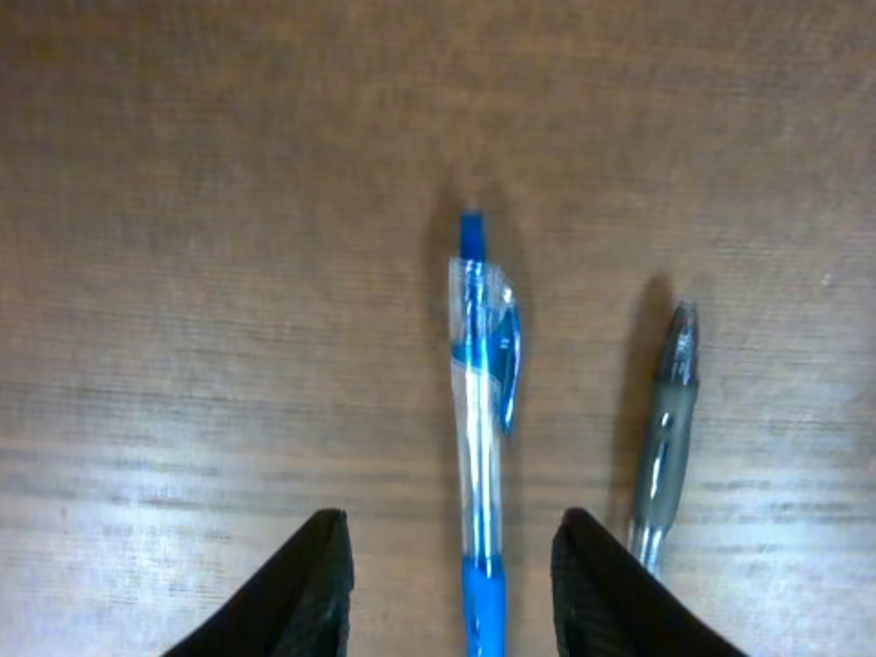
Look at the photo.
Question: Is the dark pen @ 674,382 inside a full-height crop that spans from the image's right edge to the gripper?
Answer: Yes

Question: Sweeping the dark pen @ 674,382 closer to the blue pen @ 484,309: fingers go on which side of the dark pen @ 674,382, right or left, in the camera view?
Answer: Right

